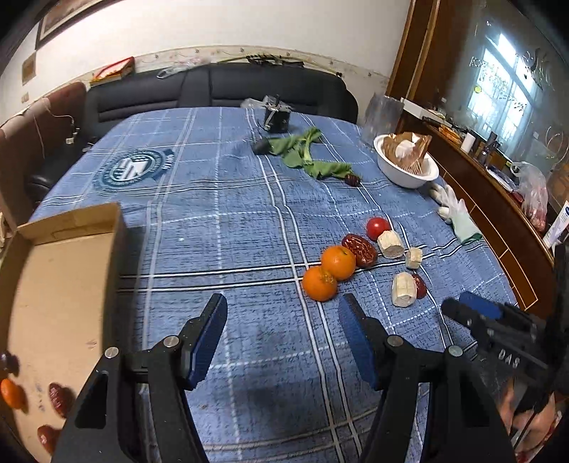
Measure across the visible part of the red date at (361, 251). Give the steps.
Actual size ≈ 4.4 cm
Edge pixels: (349, 233), (372, 266)
Size in pixels = √((372 - 349)² + (266 - 233)²) = 40 px
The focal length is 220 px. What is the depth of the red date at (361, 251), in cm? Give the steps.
Depth = focal length · actual size / size in pixels = 220 · 4.4 / 40 = 24.2 cm
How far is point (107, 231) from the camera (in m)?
0.195
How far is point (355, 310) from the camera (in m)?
0.095
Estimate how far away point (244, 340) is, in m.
0.162
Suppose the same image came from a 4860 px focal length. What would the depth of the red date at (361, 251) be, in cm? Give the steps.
Depth = focal length · actual size / size in pixels = 4860 · 4.4 / 40 = 534.6 cm
